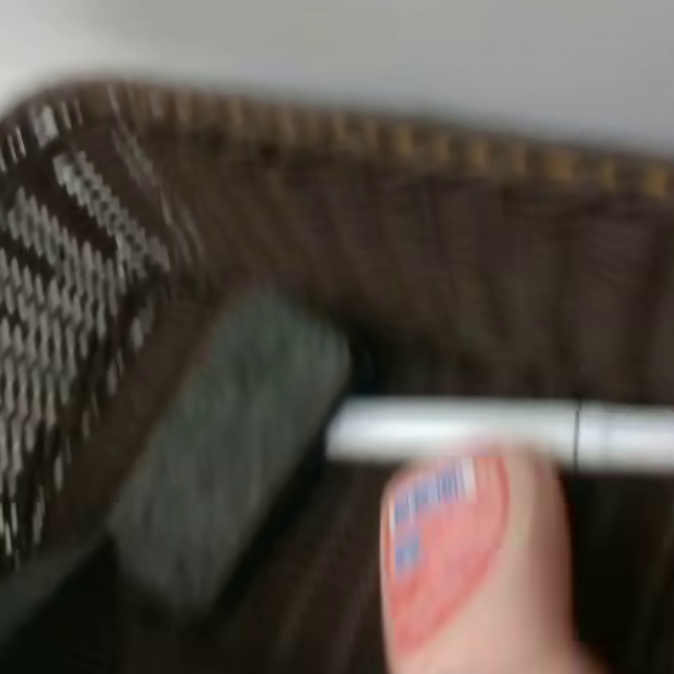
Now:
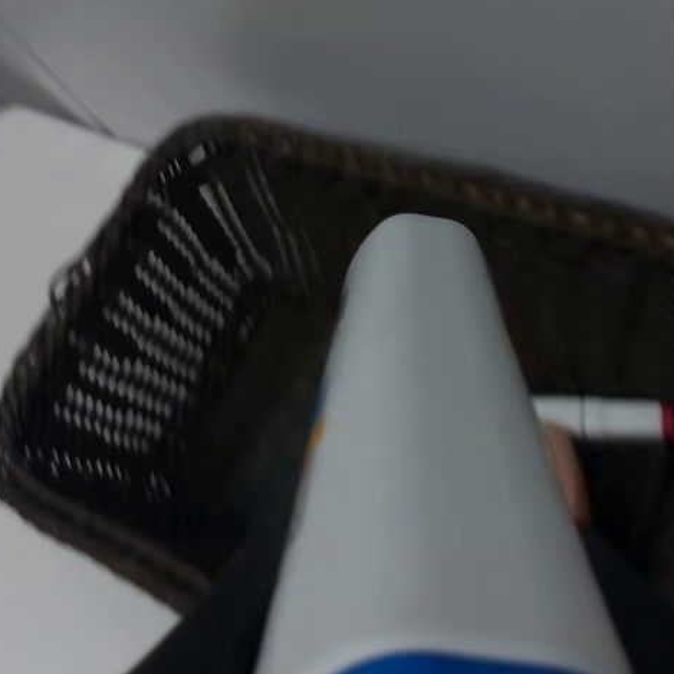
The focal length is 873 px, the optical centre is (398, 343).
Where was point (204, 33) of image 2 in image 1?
out of view
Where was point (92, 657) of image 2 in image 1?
out of view
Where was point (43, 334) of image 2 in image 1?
out of view
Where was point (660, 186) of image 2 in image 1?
out of view
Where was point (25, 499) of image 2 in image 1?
out of view
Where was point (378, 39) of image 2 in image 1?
out of view
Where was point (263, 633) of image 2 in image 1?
on the gripper
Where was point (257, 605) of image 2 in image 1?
on the gripper
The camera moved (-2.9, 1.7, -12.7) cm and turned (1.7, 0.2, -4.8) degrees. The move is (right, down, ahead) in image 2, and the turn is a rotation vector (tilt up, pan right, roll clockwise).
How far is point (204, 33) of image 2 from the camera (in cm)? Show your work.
In image 1: out of view, so can't triangulate
Depth ≈ 47.7 cm
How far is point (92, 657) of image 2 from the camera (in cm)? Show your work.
In image 1: out of view, so can't triangulate
Depth ≈ 54.7 cm
